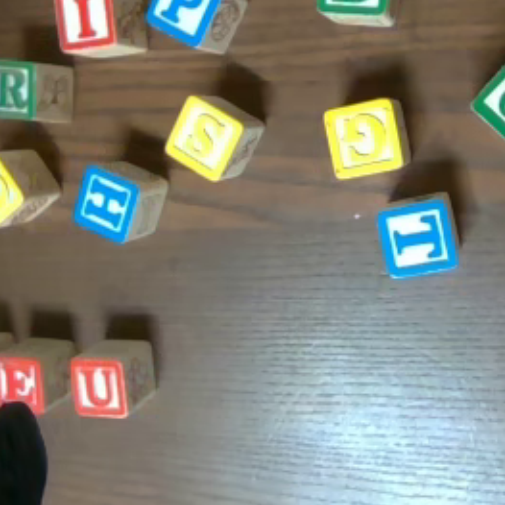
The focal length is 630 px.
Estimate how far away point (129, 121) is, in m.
0.324
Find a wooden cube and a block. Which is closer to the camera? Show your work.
Wooden cube: pixel (8, 189), depth: about 31.1 cm
Block: pixel (214, 141), depth: about 28.2 cm
Comparison: 28.2 < 31.1
Closer to the camera: block
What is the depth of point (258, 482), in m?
0.335
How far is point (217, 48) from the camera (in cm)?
29.8
